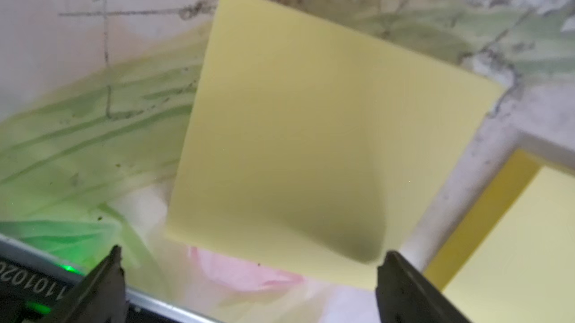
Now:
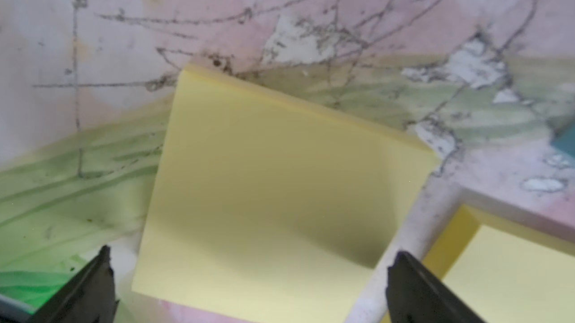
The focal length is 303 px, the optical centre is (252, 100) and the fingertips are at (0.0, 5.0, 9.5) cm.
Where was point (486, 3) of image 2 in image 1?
out of view
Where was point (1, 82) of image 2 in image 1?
[25, 11]
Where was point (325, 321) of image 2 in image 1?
[362, 275]
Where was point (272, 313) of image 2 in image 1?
[308, 263]
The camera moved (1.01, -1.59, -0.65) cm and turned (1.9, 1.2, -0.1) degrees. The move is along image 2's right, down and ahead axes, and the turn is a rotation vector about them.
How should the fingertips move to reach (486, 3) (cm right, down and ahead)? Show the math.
Match in image 1: out of view, so can't triangulate
Depth by eye ~ 8.4 cm
Right of the camera ~ 6.6 cm
Down from the camera ~ -2.5 cm
Offset = (right, down, depth) - fingertips = (6.6, -2.5, 8.4) - (0.0, 5.0, 9.5) = (6.6, -7.5, -1.1) cm
Is that point where the fingertips would close? no
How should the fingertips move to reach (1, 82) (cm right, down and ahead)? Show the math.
Match in image 1: (25, 11)
Lens distortion: small
With the camera's turn undone = (25, 11) rotated by (-1.9, -1.2, 0.1) degrees = (17, 20)
Disparity in y = 20 - 82 = -62 px
Pixels from centre = 20 - 100 = -80 px
Depth = (focal length * move down - pixels from centre * move ahead) / disparity = (303 * (-1.59) - (-80) * (-0.65)) / (-62) = (-481.77 - 52) / (-62) = -533.77 / (-62) = 8.6 cm
Right of the camera = (x - centre x) * depth / focal length = (1 - 252) * 8.6 / 303 = -7.1 cm
Down from the camera = (y - centre y) * depth / focal length = (82 - 100) * 8.6 / 303 = -0.5 cm
Offset = (right, down, depth) - fingertips = (-7.1, -0.5, 8.6) - (0.0, 5.0, 9.5) = (-7.1, -5.5, -0.9) cm
Is that point where the fingertips would close? no
